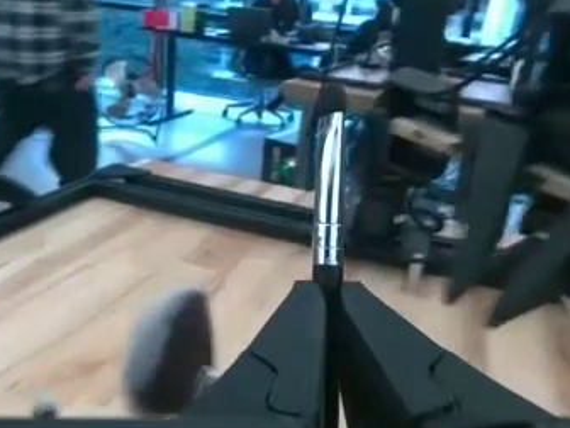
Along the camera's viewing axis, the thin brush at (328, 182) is 0.12 m out.
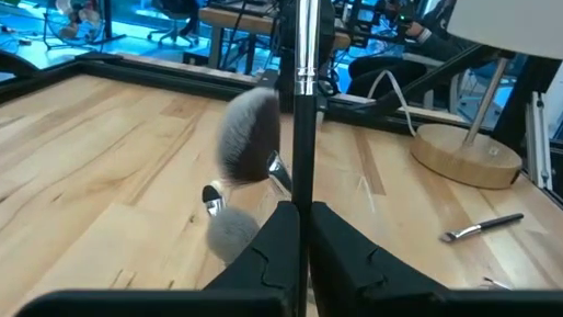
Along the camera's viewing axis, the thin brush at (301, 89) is 0.10 m out.
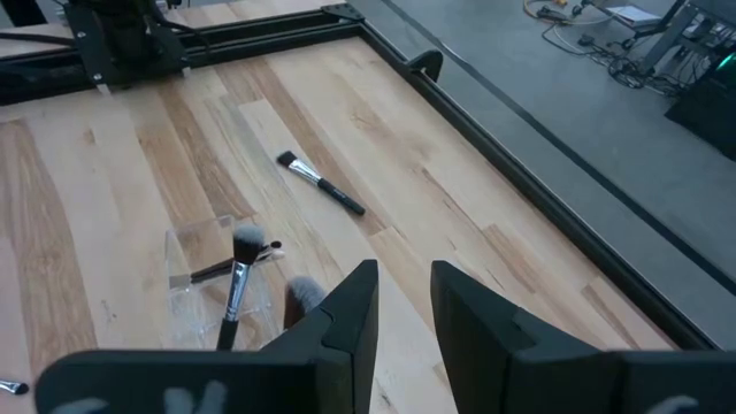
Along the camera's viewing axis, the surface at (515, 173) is 0.49 m out.
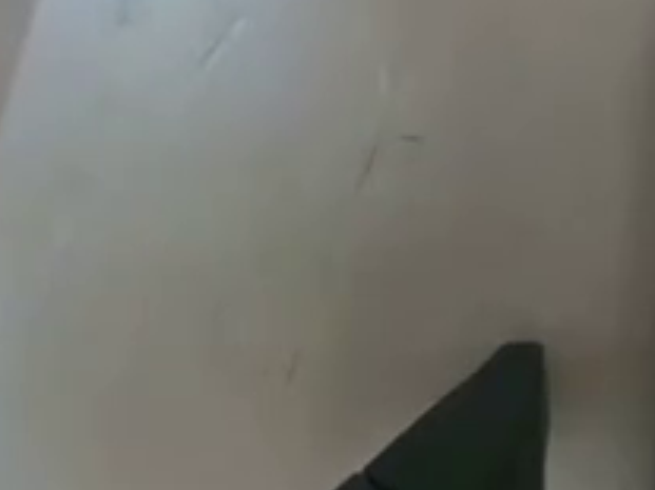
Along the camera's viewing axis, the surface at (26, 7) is 0.10 m out.
